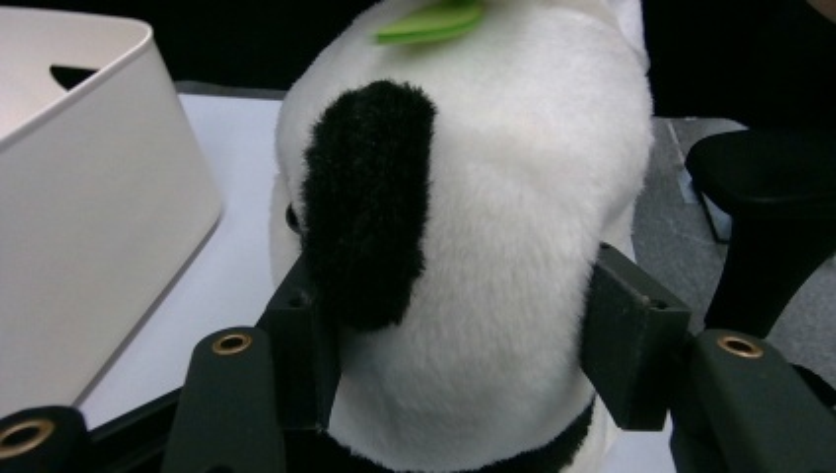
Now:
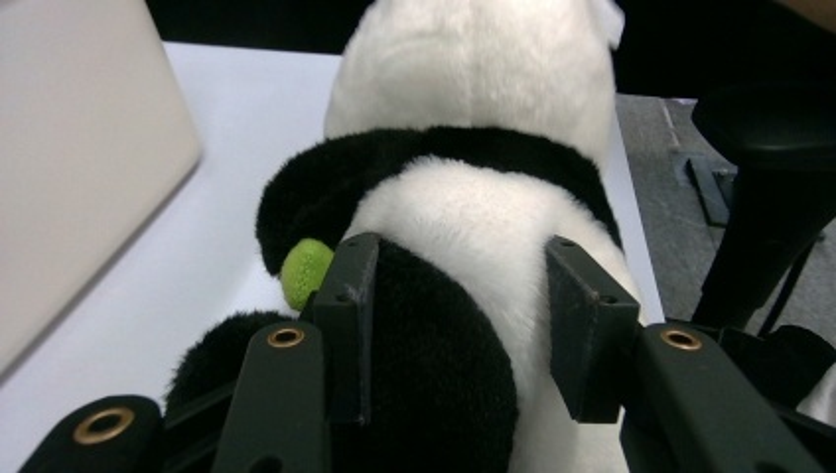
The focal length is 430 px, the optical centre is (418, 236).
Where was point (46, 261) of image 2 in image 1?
[84, 331]
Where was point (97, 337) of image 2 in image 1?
[130, 400]
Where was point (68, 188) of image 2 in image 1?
[103, 263]
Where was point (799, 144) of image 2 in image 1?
[792, 196]
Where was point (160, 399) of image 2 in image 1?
hidden
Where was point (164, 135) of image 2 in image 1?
[188, 200]
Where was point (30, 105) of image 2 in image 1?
[74, 195]
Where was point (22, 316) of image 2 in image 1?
[63, 384]
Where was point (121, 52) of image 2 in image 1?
[151, 133]
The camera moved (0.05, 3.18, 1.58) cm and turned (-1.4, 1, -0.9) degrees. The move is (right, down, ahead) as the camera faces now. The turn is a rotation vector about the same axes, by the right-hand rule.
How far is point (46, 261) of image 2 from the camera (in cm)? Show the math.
Same point in image 1: (84, 331)
Lens distortion: small
With the camera's turn undone = (84, 331) rotated by (1.4, -1, 0.9) degrees = (72, 316)
Disparity in y = 316 - 261 = 55 px
Pixels from centre = 316 - 236 = 80 px
Depth = (focal length * move down - pixels from centre * move ahead) / disparity = (430 * 3.18 - 80 * 1.58) / 55 = (1367.4 - 126.4) / 55 = 1241 / 55 = 22.6 cm
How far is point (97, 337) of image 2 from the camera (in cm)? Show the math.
Same point in image 1: (130, 400)
Lens distortion: small
With the camera's turn undone = (130, 400) rotated by (1.4, -1, 0.9) degrees = (119, 385)
Disparity in y = 385 - 337 = 48 px
Pixels from centre = 385 - 236 = 149 px
Depth = (focal length * move down - pixels from centre * move ahead) / disparity = (430 * 3.18 - 149 * 1.58) / 48 = (1367.4 - 235.42) / 48 = 1131.98 / 48 = 23.6 cm
